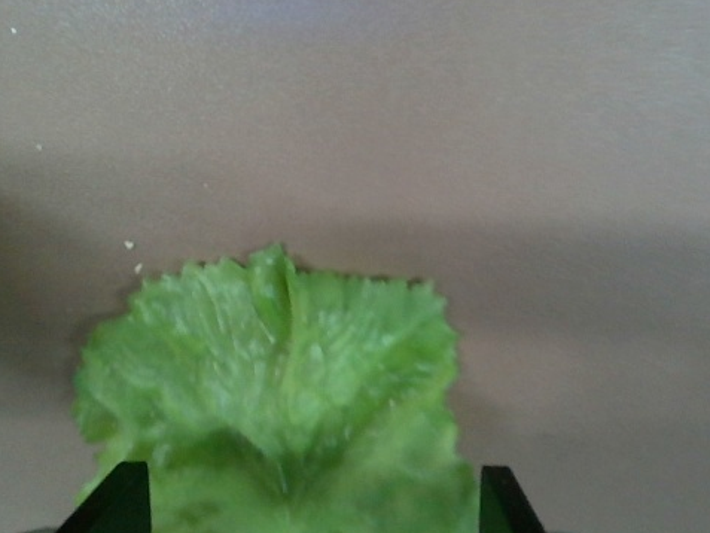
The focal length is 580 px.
Tell me the distance between pixel column 497, row 23 and the leaf near column 282, row 431. If something is missing from the image, reply "unknown". About 125 mm, straight-line.
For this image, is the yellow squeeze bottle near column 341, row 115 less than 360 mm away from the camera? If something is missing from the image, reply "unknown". unknown
